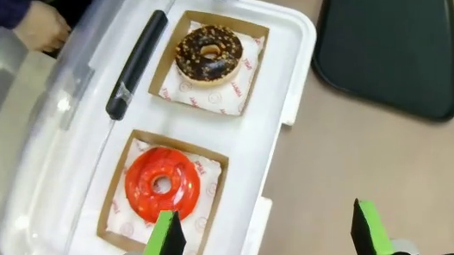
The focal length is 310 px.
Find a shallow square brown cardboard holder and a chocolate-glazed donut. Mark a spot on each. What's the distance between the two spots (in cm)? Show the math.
Shallow square brown cardboard holder: at (121, 241), depth ≈ 34.3 cm
Chocolate-glazed donut: at (209, 53), depth ≈ 44.0 cm
Offset across the image ≈ 26.4 cm
Depth offset = 44.0 - 34.3 = 9.7 cm
Distance = sqrt(offset across the image^2 + depth offset^2) = sqrt(26.4^2 + 9.7^2) = 28.1 cm
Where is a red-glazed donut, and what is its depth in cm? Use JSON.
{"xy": [159, 162], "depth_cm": 35.8}
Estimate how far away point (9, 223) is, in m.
0.216
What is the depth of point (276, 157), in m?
0.404
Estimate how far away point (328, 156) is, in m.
0.404
